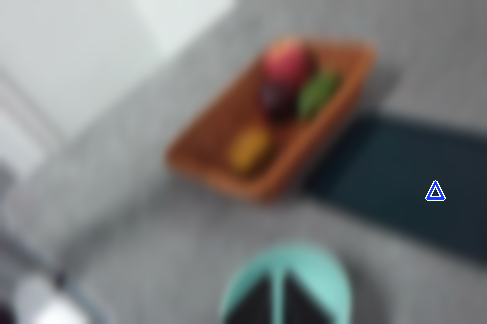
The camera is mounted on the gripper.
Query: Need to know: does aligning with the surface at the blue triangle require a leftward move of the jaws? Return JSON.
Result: {"result": false}
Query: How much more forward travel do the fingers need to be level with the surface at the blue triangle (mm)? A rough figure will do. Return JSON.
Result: {"result_mm": 316}
